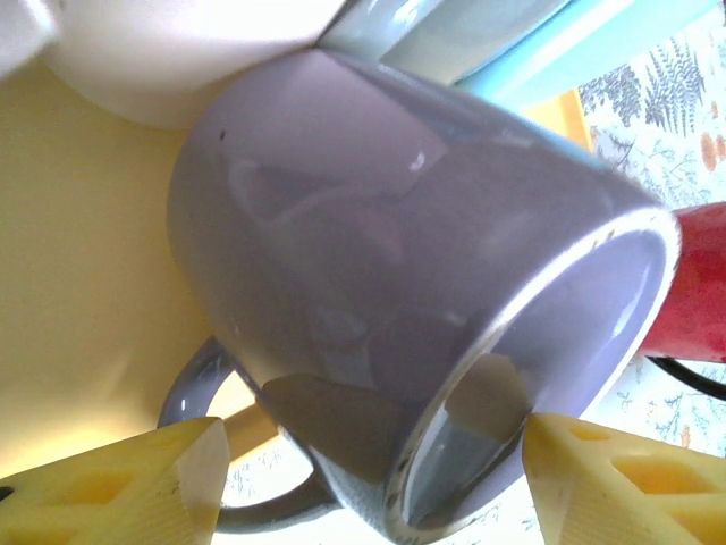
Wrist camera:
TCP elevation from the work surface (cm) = 6.6
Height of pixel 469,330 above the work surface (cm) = 10.4
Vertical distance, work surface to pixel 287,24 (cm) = 5.8
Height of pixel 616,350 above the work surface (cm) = 9.5
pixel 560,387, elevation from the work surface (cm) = 8.6
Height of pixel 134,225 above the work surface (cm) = 0.0
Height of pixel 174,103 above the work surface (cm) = 2.0
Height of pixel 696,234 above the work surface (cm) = 6.4
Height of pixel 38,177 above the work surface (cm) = 0.0
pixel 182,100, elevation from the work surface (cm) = 2.3
